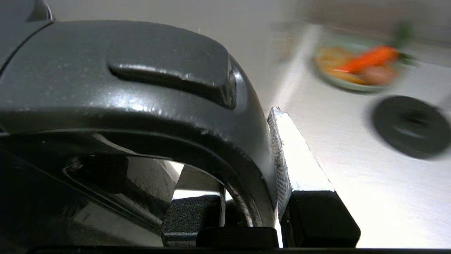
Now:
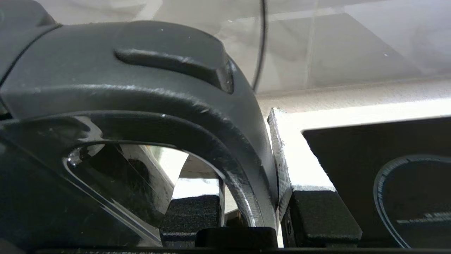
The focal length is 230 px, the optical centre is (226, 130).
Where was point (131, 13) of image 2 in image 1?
out of view
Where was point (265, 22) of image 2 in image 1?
out of view
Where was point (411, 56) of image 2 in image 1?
out of view
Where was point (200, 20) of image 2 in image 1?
out of view
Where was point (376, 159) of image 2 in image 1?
[434, 111]
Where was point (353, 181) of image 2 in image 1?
[415, 124]
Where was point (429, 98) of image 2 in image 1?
out of view
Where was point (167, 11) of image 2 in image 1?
out of view
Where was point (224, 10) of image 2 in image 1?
out of view
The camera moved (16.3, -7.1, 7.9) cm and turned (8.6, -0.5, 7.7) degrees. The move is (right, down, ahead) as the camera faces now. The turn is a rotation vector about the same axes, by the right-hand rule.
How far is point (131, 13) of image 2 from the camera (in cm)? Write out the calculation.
In image 1: out of view, so can't triangulate
Estimated depth ≈ 35.3 cm
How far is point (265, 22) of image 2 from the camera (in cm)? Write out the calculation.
In image 1: out of view, so can't triangulate
Estimated depth ≈ 36.5 cm
